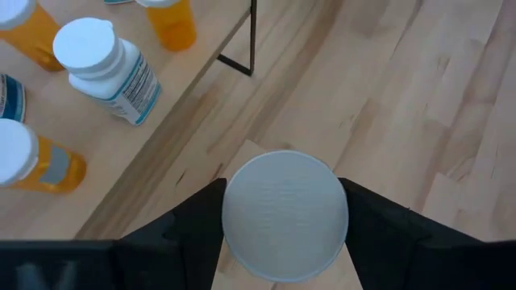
**Question:** I'm curious how wide the white bottle at pixel [111, 75] is. In centimeters, please. Tell me briefly.
**Answer:** I'd say 4.9 cm.

**Question:** which is deeper the translucent orange medicine bottle at pixel [176, 36] or the white bottle at pixel [111, 75]
Tell me briefly.
**Answer:** The translucent orange medicine bottle is the more distant one.

